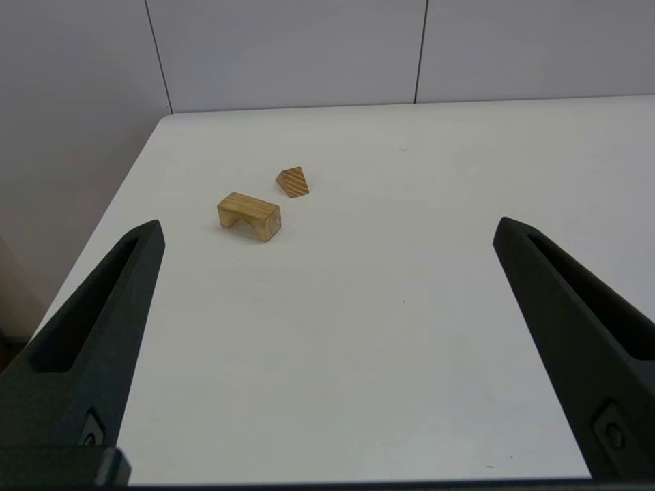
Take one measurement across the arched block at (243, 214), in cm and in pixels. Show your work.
Actual size ≈ 7.1 cm
Edge pixels: (217, 205), (281, 227)
Size in pixels = √((281 − 217)² + (227 − 205)²) = 68 px
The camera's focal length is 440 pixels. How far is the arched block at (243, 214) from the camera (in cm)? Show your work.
Distance from the camera = focal length × actual size ÷ size in pixels = 440 × 7.1 ÷ 68 = 45.9 cm
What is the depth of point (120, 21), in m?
0.622
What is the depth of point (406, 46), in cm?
65.1
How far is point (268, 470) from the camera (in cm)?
28.4
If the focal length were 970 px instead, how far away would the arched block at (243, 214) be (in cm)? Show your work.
Distance from the camera = focal length × actual size ÷ size in pixels = 970 × 7.1 ÷ 68 = 101.3 cm
